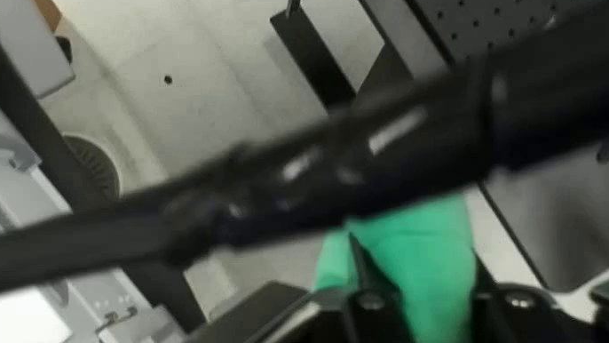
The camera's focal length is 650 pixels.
Measured from the camera, the closer of point (x=129, y=15) and the green sponge near (x=433, y=270) is the green sponge near (x=433, y=270).
The picture puts point (x=153, y=177) at a depth of 1.37 meters.
The z-distance from the camera to point (x=168, y=323) is 0.71 meters.
